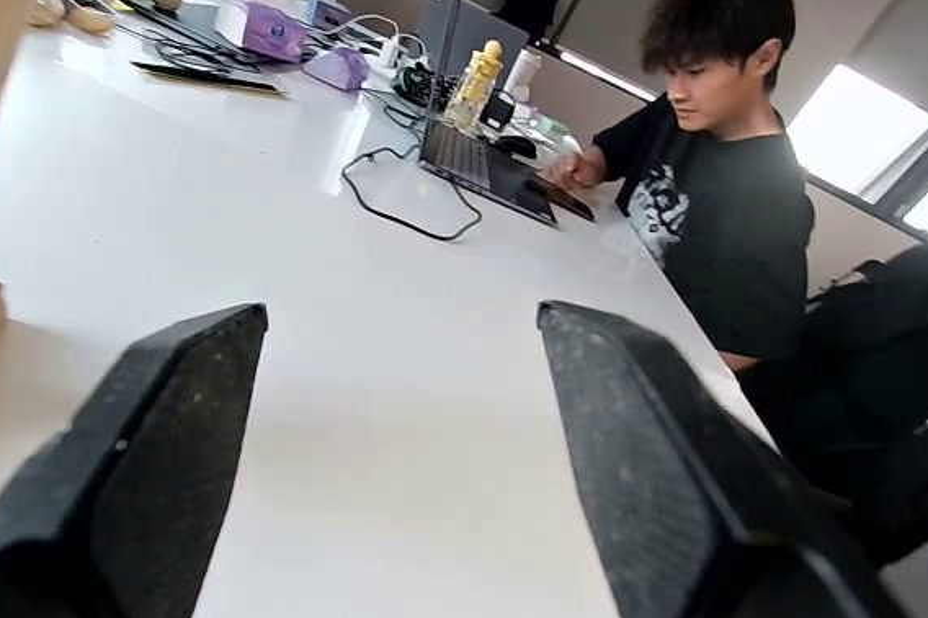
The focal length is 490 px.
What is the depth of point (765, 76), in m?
0.80
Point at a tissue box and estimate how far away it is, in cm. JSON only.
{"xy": [257, 28], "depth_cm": 75.8}
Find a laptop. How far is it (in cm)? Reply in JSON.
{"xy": [459, 159], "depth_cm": 77.8}
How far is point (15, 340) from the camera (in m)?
0.24
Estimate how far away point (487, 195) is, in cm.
72.0
